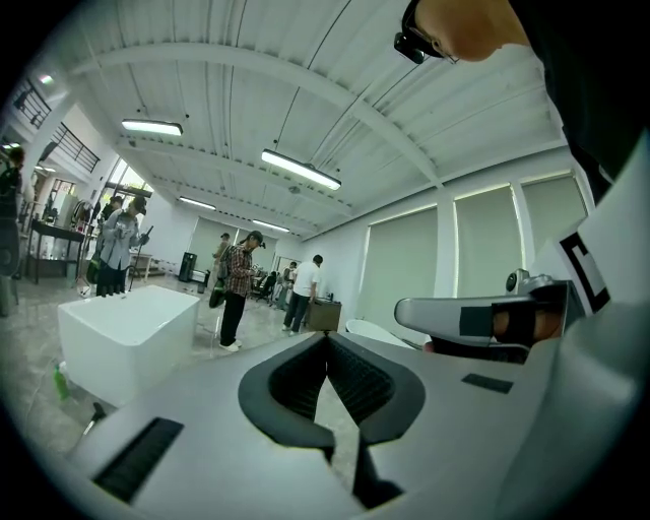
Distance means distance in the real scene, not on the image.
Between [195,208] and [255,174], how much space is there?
3227 millimetres

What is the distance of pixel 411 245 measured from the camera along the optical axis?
7.691 feet

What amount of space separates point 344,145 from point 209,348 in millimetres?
3175

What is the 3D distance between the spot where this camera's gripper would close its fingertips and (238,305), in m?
2.02

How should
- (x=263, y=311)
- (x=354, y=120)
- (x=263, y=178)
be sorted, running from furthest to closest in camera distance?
1. (x=263, y=311)
2. (x=263, y=178)
3. (x=354, y=120)

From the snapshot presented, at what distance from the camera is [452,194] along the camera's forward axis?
1.75m

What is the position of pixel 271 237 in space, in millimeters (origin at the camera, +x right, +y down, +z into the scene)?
(-1830, -725, 4942)

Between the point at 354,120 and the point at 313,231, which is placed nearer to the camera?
the point at 354,120

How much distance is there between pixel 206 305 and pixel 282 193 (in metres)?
3.17

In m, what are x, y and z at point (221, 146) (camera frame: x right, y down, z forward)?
(-1.737, -1.865, 1.929)

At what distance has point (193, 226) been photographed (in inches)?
155.33

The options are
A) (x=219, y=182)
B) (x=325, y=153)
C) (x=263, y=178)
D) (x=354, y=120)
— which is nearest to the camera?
(x=354, y=120)

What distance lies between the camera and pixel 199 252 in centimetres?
417.0

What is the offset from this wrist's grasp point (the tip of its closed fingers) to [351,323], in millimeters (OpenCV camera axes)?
(355, 877, 1993)

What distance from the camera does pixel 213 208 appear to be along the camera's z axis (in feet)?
12.50

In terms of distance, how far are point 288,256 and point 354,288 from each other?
2.87m

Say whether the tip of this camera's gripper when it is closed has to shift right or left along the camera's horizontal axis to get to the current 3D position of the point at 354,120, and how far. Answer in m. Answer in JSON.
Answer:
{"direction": "right", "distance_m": 0.313}

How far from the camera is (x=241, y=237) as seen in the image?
4674mm

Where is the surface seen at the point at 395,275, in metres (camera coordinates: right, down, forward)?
(1.179, 0.289, 2.500)

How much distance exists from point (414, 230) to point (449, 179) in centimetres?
95.4

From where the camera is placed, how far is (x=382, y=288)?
2.67m

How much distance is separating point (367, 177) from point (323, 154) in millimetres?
803

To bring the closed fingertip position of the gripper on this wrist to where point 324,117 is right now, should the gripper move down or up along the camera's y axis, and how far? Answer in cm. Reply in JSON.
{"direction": "up", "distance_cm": 167.3}

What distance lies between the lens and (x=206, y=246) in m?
4.24

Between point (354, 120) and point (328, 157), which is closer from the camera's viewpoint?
point (354, 120)

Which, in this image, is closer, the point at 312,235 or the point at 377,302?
the point at 377,302

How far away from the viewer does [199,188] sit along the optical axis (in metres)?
3.38
